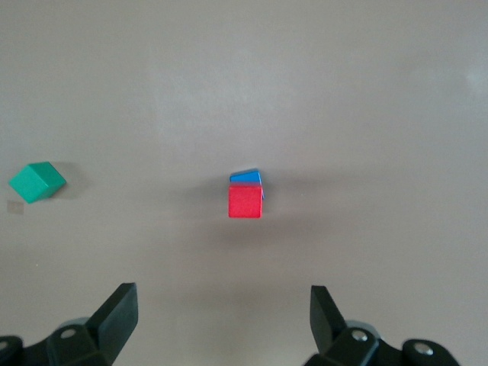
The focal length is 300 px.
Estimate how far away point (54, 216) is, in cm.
54.5
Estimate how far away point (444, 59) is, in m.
0.50
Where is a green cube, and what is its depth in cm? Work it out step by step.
Pixel: (37, 182)
Edges: (21, 196), (53, 168)
Size in pixels = √((53 − 21)² + (196 − 168)²) = 43 px
True size ≈ 6.8 cm
Depth = focal length × true size / size in pixels = 300 × 6.8 / 43 = 47.4 cm
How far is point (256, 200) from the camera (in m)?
0.44
